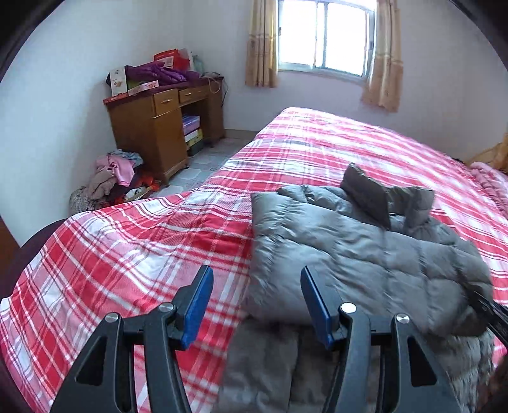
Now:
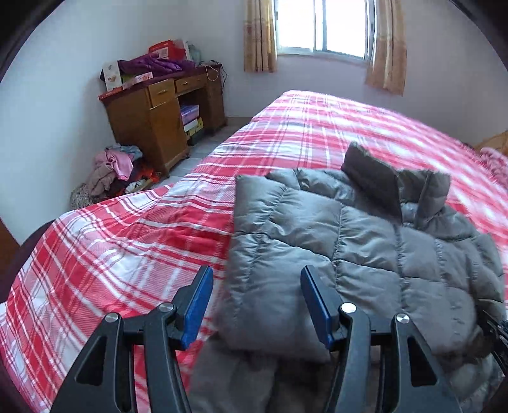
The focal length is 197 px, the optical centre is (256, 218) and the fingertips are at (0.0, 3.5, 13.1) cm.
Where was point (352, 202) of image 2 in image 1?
[349, 214]
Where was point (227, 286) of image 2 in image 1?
[253, 276]
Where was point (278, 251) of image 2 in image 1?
[291, 247]
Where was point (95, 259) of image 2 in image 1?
[120, 258]
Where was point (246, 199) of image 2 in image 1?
[262, 210]
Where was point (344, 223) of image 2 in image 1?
[340, 228]
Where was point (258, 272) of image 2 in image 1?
[277, 262]
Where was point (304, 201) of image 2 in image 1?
[308, 211]
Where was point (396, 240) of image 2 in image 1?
[382, 241]
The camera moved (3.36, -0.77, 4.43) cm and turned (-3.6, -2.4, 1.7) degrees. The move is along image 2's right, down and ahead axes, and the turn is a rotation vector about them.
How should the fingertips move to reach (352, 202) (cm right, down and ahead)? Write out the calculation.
Same point in image 1: (349, 214)
Lens distortion: small
Corrected for the turn = (349, 214) rotated by (3.6, 2.4, -1.7) degrees = (359, 198)
Shift in x = 359 − 352 = 7 px, too small to triangulate
Estimated depth ≈ 22.2 cm
Right of the camera ≈ 11.8 cm
Down from the camera ≈ -2.0 cm
From the fingertips = (right, down, depth) − fingertips = (11.8, -2.0, 22.2) − (0.0, 3.5, 13.1) = (11.8, -5.5, 9.1) cm
Between the fingers? no
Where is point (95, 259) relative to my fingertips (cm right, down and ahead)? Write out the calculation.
Same point in image 1: (120, 258)
Lens distortion: too large to triangulate
Estimated depth ≈ 19.7 cm
Right of the camera ≈ -22.1 cm
Down from the camera ≈ 5.6 cm
From the fingertips = (right, down, depth) − fingertips = (-22.1, 5.6, 19.7) − (0.0, 3.5, 13.1) = (-22.1, 2.1, 6.6) cm
Between the fingers? no
